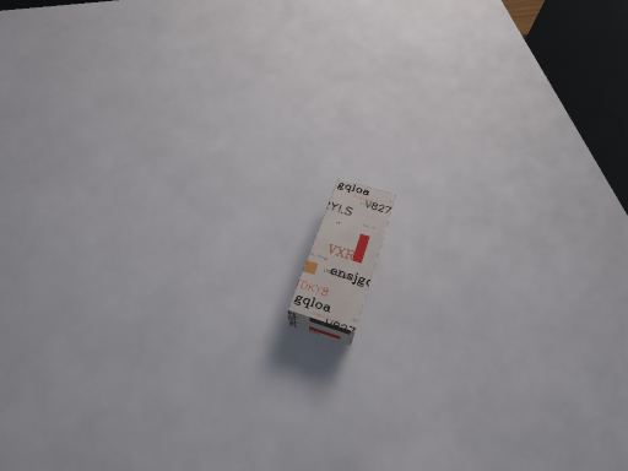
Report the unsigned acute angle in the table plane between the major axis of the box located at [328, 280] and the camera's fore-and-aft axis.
Roughly 17 degrees
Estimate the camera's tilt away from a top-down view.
Roughly 29 degrees
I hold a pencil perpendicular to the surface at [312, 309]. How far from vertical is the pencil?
Roughly 1 degree
